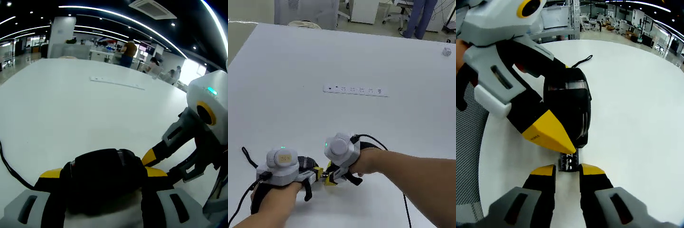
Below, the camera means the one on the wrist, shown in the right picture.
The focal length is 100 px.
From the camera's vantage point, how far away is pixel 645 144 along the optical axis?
131 mm

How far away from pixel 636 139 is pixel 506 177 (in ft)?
0.725

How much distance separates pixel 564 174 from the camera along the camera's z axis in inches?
4.64

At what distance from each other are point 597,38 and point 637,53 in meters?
2.910

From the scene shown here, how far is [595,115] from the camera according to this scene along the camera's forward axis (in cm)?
16.3

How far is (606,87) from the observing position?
0.645 ft

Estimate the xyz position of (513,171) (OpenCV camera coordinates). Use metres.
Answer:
(-0.087, 0.088, 0.117)

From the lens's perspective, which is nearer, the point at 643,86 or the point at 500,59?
the point at 500,59

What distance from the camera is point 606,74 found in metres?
0.220

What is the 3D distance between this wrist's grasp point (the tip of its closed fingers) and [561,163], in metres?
0.015

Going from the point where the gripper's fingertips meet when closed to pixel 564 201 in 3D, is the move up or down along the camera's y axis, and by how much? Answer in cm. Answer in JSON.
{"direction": "down", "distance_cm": 5.1}

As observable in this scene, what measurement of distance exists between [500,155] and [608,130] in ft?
0.599

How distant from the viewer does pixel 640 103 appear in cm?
17.4

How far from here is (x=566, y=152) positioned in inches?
3.44

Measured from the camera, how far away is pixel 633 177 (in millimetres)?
106

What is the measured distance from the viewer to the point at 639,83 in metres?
0.206

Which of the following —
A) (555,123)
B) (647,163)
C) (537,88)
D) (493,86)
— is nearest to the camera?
(493,86)

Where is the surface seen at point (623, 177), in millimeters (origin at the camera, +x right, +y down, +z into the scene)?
(78, 90, 110)

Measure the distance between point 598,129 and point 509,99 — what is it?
0.129 meters

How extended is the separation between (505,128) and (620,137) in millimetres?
200

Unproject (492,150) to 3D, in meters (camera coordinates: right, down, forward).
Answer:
(-0.140, 0.065, 0.132)

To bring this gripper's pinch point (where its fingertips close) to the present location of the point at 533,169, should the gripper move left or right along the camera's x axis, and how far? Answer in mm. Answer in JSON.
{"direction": "left", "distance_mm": 54}

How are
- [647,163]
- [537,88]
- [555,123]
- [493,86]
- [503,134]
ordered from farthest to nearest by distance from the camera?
[537,88] > [503,134] > [647,163] > [555,123] > [493,86]

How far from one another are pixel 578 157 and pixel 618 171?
0.063m

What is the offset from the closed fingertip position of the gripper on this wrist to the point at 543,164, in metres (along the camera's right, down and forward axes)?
(-0.039, 0.006, 0.002)

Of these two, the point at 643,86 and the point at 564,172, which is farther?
the point at 643,86
